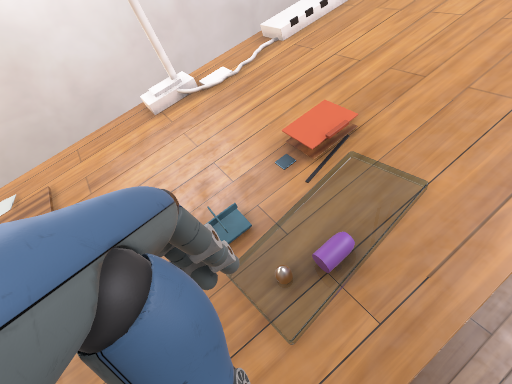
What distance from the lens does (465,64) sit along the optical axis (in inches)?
31.67

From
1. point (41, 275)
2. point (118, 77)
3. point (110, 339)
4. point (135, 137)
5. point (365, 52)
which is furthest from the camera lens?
point (118, 77)

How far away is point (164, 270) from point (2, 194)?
4.578 ft

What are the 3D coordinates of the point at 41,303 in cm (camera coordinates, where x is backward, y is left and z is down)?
(-7.3, 5.6, 2.9)

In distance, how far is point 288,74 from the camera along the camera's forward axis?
1064 millimetres

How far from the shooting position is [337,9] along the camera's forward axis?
4.339 feet

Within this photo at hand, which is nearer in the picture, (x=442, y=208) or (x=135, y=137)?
(x=442, y=208)

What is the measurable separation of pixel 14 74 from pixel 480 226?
228.7 cm

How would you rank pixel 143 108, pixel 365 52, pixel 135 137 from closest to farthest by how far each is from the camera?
pixel 365 52 < pixel 135 137 < pixel 143 108

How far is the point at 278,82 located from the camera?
3.438 ft

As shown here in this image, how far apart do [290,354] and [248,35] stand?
7.981ft

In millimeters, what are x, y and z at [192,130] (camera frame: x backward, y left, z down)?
(-1008, 228, -221)

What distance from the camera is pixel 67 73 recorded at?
5.875ft

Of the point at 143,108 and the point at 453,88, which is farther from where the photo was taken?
the point at 143,108

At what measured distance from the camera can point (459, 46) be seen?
2.843 feet

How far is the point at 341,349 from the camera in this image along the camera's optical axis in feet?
1.474

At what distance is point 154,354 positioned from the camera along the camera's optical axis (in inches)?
4.01

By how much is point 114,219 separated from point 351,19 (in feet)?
4.617

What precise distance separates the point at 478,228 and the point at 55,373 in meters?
0.627

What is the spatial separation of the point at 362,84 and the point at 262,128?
0.344m

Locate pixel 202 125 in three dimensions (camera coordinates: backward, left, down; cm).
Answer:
(-101.0, 19.2, -23.9)

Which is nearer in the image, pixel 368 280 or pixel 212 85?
pixel 368 280

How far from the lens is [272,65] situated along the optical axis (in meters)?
1.150
